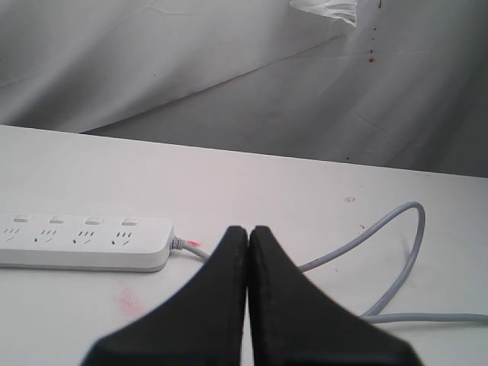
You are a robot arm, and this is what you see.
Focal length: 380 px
Operator: Tell me how much farther the gripper must advance to line up with the switch near (131, 221). A rough figure will do.
Robot: 291 mm more.
Operator: Is the power strip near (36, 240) within a radius of 500 mm around the gripper fingertips? Write 1 for yes and 0 for no.
Robot: 1
Operator: Left or right: where is the switch near (131, 221) relative to the jaws?
Robot: That's left.
